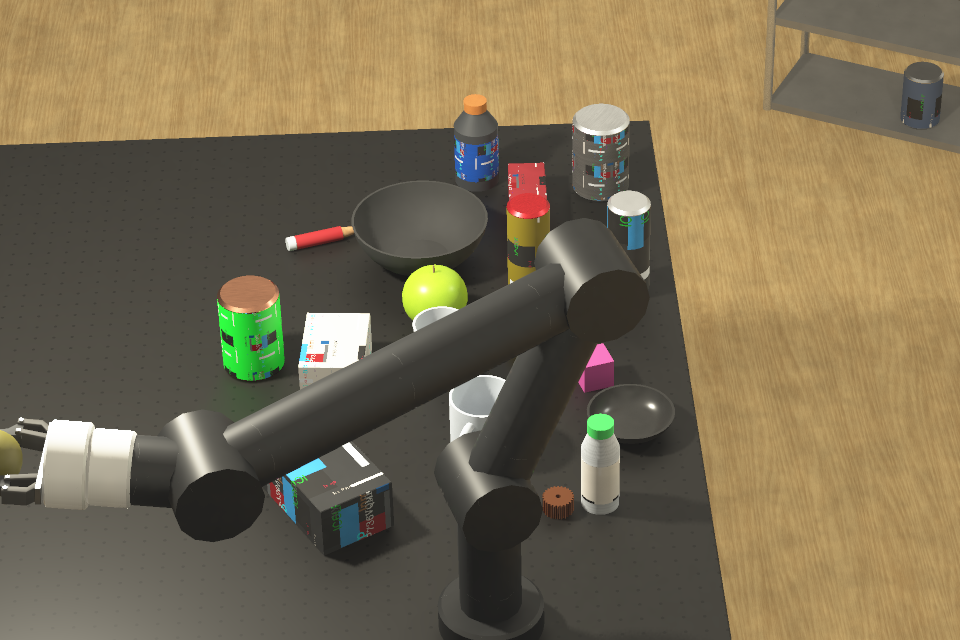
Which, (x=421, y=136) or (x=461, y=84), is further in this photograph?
(x=461, y=84)

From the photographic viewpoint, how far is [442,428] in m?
3.19

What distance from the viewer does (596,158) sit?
3516mm

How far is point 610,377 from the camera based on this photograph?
324.0 cm

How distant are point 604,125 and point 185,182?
0.57 meters

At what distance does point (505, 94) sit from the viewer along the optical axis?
530.3 centimetres

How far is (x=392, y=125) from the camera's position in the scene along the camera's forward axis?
17.134 ft

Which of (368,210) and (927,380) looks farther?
(927,380)

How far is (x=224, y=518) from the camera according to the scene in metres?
2.56

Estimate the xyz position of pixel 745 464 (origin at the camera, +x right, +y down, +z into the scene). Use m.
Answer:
(0.429, 0.234, 4.392)

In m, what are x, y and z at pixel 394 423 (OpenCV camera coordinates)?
(-0.101, 0.122, 3.202)

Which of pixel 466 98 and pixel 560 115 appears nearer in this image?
pixel 466 98

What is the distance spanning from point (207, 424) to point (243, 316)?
0.64 m

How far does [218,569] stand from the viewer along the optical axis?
300.3cm

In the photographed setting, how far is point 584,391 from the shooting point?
3.24 m

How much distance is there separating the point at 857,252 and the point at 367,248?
1675 mm

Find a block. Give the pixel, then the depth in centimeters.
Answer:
[598, 370], 322.7 centimeters

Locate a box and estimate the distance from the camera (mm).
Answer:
(332, 344), 3238 mm

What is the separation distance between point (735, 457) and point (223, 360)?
1.35 meters
